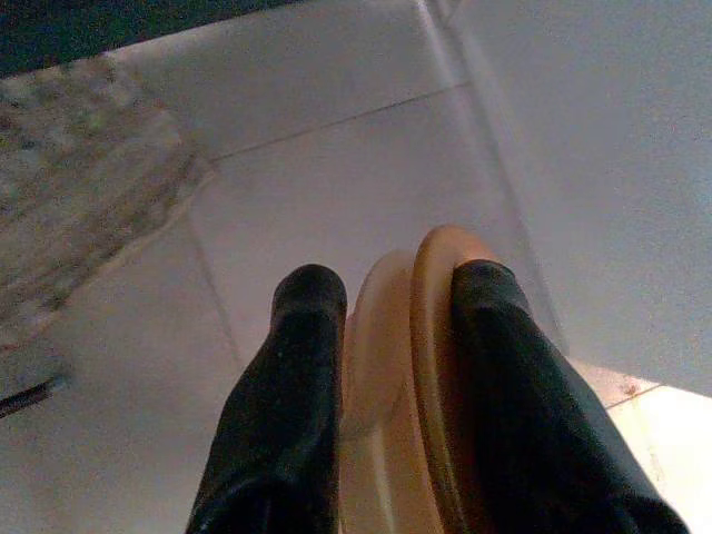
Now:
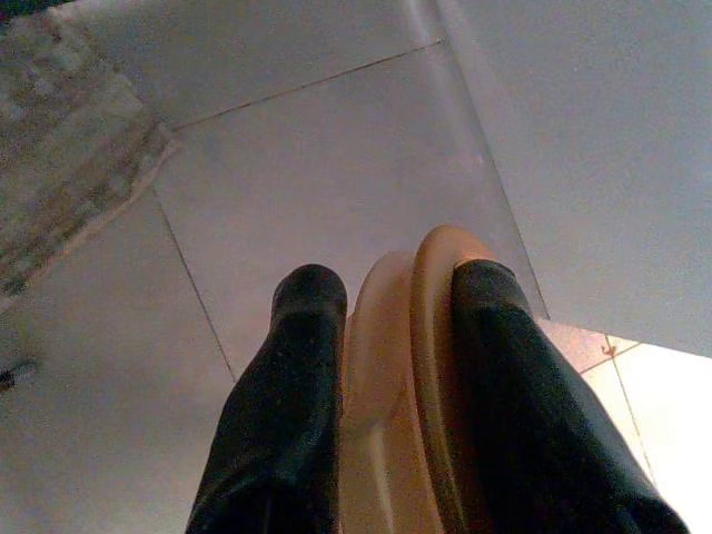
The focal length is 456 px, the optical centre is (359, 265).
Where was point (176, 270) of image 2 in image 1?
[204, 293]
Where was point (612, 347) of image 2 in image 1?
[631, 387]
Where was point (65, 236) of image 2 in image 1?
[104, 257]
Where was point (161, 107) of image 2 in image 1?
[200, 140]
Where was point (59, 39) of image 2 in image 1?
[112, 79]
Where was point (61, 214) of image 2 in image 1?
[103, 236]
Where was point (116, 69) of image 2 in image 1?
[161, 106]
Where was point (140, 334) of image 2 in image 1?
[168, 352]
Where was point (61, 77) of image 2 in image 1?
[112, 112]
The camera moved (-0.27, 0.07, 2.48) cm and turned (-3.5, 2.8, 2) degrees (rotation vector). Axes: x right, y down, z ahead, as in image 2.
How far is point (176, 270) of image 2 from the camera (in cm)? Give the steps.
Match in image 1: (204, 293)
Lens distortion: small
Without the rotation = (204, 293) rotated by (3.5, -2.8, -2) degrees = (180, 271)
Shift in x = 180 - 176 = 4 px, too small to triangulate
Depth by eye ≈ 68.8 cm
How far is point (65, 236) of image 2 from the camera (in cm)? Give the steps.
Match in image 1: (104, 257)
Lens distortion: small
Without the rotation = (104, 257) rotated by (3.5, -2.8, -2) degrees = (73, 238)
Shift in x = 73 - 65 = 8 px, too small to triangulate
Depth by eye ≈ 65.9 cm
